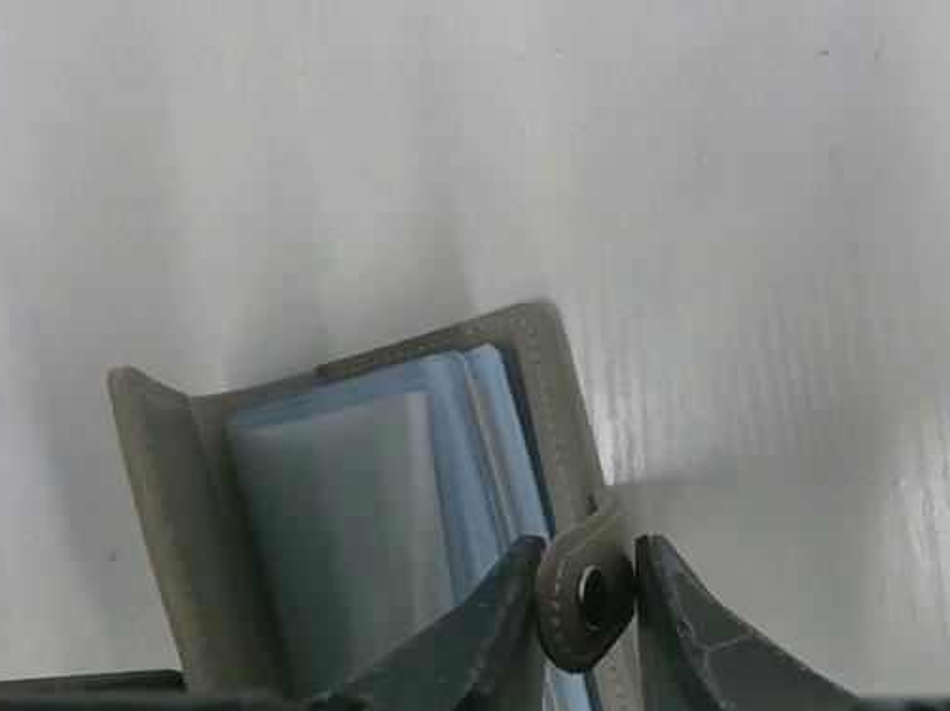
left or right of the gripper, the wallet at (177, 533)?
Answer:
left
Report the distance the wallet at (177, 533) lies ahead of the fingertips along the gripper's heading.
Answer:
approximately 0.9 cm
